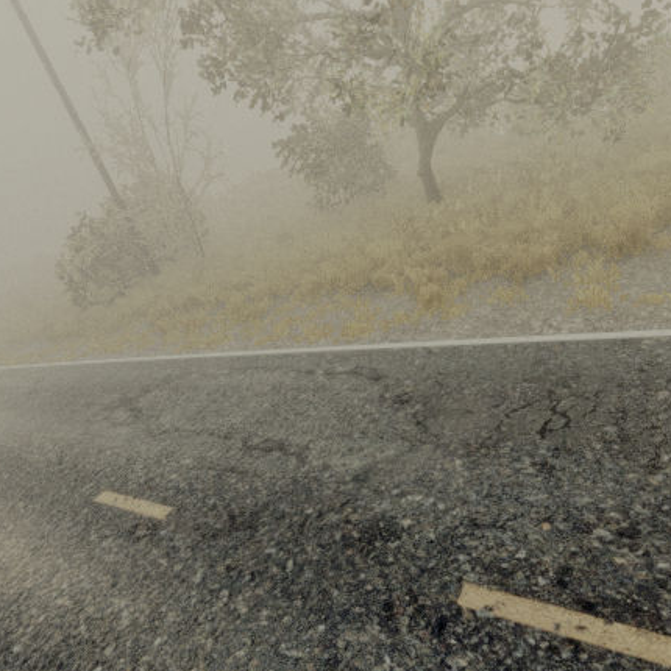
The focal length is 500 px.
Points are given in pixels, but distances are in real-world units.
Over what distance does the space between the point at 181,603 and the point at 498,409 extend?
3.47 meters

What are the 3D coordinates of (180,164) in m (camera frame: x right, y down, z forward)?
(-5.03, -5.46, 17.35)

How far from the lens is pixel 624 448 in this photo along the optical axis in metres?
3.87

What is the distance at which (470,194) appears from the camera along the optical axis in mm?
13317

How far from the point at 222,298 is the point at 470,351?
788 centimetres

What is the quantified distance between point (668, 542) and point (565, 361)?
256 cm

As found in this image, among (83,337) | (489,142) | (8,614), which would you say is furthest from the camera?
(489,142)

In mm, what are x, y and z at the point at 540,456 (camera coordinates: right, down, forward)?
(1767, 1047, 4126)

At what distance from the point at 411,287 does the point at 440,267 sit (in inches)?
28.2

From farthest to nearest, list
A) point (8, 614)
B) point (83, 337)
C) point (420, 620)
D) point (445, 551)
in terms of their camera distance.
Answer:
point (83, 337) > point (8, 614) > point (445, 551) > point (420, 620)

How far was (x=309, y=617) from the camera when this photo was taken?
3522 mm

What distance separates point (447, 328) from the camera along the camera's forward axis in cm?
747

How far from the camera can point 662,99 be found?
48.6 feet

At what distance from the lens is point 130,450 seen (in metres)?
7.19

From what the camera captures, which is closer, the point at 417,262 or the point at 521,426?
the point at 521,426

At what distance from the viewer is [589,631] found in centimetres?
271

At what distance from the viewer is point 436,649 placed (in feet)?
9.67

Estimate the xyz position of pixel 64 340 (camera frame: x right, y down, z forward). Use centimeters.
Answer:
(-890, 28, 1694)

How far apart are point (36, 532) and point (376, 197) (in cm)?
1477

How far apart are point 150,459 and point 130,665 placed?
3202 mm

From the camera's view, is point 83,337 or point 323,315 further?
point 83,337

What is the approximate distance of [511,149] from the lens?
1652cm

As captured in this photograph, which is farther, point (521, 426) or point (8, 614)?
point (8, 614)
